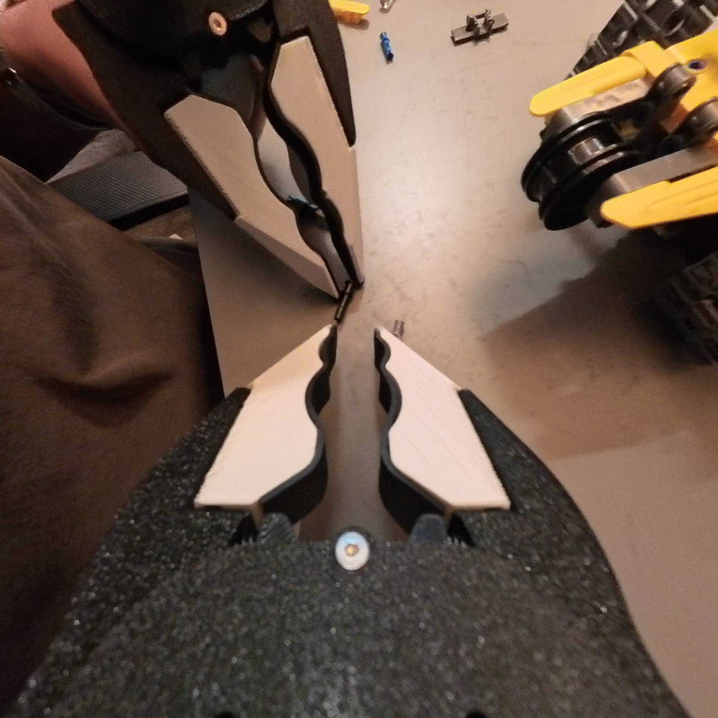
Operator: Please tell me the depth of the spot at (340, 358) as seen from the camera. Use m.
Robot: 0.167
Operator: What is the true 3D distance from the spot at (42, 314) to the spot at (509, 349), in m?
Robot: 0.224
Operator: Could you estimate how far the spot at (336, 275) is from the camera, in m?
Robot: 0.181
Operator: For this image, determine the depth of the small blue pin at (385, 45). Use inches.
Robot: 8.7
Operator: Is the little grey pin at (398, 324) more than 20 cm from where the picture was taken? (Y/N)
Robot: N
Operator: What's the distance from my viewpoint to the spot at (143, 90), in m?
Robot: 0.108
